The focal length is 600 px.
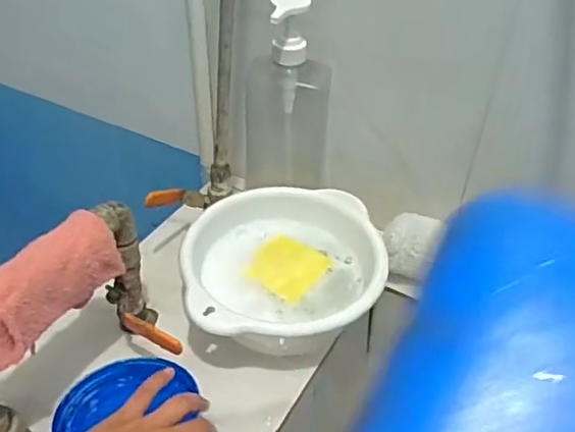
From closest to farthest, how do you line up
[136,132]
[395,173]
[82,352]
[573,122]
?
[573,122], [82,352], [395,173], [136,132]

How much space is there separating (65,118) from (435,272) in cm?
133.9

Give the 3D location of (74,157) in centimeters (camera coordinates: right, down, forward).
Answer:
(-53.0, -14.6, 150.0)

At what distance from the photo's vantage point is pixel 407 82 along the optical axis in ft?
2.060

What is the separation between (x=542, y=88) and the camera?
0.558 m

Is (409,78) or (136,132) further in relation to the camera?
(136,132)

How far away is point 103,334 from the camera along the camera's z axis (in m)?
0.637

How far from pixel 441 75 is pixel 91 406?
0.464 meters

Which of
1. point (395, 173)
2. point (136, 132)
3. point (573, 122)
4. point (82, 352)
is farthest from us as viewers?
point (136, 132)

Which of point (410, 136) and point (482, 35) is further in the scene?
point (410, 136)

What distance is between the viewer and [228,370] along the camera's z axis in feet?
1.951

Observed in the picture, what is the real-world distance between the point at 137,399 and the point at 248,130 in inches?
14.00

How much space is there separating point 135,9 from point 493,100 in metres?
1.056

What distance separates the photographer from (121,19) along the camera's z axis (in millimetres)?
1383

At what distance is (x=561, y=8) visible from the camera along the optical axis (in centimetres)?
51.9

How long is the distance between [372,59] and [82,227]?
34.2 centimetres

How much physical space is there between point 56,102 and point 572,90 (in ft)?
3.769

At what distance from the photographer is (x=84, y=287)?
0.493 metres

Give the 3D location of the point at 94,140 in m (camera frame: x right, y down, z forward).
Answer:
(-0.462, -0.181, 1.436)

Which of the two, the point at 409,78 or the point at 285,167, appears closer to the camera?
the point at 409,78

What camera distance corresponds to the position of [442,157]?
2.127ft

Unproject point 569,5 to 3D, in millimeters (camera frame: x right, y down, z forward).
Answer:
(241, -180, 514)

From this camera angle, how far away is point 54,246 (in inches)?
18.26
